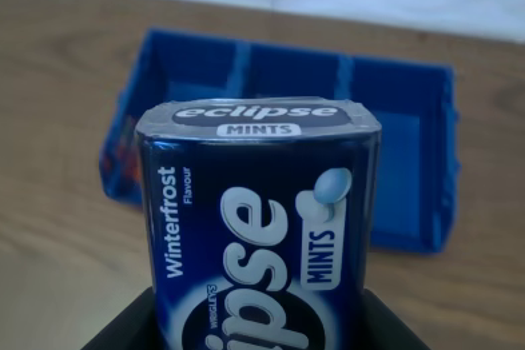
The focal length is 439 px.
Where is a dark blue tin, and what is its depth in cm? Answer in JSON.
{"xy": [259, 246], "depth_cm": 7.0}
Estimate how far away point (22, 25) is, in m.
0.553
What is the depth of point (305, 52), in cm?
42.1
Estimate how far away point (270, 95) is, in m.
0.466
